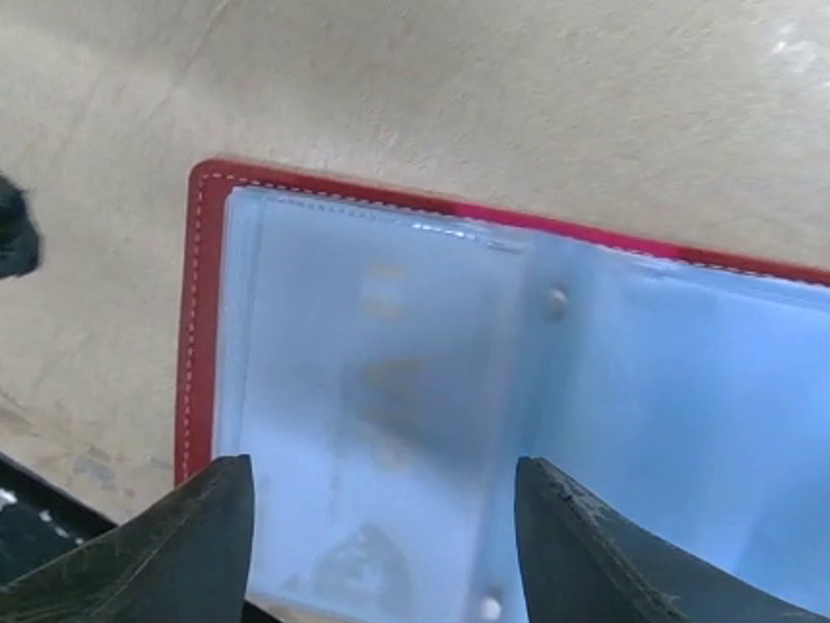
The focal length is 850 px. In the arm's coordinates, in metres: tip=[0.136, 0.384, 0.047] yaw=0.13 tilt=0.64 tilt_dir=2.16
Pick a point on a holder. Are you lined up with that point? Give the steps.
Holder: pixel (206, 328)
Going straight down, the gripper lands at: (428, 430)
Gap right in the picture ≈ -0.055 m
Gap up in the picture ≈ 0.016 m
Picture right, in the arm's axes = (cos(yaw), sin(yaw)) = (cos(0.13), sin(0.13)) = (0.992, 0.130)
Picture up, in the arm's axes = (-sin(yaw), cos(yaw)) = (-0.130, 0.992)
Move = gap right × picture right + gap up × picture up = -0.055 × (0.992, 0.130) + 0.016 × (-0.130, 0.992) = (-0.057, 0.009) m
New position = tip + move = (0.136, 0.384) + (-0.057, 0.009) = (0.079, 0.393) m
Length of the move = √((-0.057)² + 0.009²) = 0.058 m
Lined up (within 0.02 m)? 0.058 ≥ 0.02, so no
